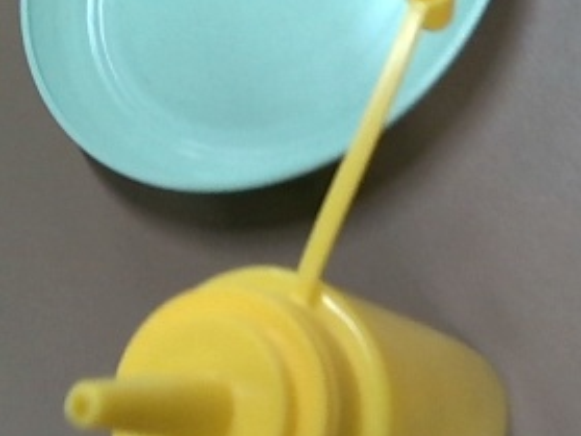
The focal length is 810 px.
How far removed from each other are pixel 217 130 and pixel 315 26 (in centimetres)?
5.3

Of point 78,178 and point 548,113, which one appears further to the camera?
point 78,178

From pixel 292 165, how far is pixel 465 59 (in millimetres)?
72

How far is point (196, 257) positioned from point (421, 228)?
0.086 m

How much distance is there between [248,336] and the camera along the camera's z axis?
4.79 inches

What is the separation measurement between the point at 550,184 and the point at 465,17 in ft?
0.197

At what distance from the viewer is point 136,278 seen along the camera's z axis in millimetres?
311

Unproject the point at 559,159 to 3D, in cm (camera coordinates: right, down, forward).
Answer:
(8.7, -1.9, 26.0)

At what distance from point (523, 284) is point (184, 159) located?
0.127 metres

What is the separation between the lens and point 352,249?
28.0cm

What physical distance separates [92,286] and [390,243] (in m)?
0.122

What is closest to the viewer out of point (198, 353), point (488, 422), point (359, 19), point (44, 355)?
point (198, 353)

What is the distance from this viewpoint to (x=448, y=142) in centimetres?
27.5

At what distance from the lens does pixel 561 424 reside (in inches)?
9.48

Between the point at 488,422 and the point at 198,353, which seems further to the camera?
the point at 488,422

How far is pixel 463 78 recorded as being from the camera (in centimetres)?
27.9

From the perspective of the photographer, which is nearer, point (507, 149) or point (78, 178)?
point (507, 149)

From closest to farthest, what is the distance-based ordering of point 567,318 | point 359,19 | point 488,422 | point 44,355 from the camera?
point 488,422 → point 567,318 → point 359,19 → point 44,355

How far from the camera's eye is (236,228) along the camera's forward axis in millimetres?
299

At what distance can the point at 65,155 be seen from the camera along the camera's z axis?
339 millimetres

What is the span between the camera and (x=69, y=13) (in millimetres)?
335

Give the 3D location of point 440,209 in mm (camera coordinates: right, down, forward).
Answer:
(50, -3, 271)

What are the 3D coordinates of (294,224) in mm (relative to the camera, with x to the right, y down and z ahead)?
(2, 2, 290)
